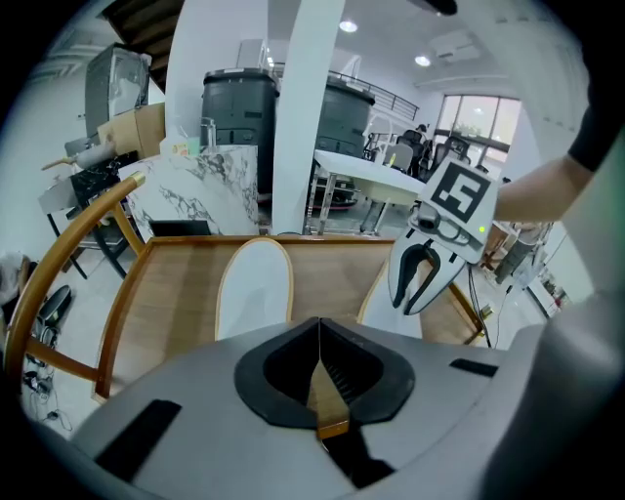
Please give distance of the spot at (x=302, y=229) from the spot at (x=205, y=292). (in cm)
I'd say 86.5 cm.

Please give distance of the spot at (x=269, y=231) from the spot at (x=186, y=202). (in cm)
I'd say 64.6 cm.

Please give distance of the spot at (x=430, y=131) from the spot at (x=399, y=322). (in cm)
I'd say 727.4 cm.

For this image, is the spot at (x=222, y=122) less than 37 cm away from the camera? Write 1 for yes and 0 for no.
0

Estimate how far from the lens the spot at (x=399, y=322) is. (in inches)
Looks like 7.2 in.

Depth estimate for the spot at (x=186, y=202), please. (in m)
Around 0.370 m.

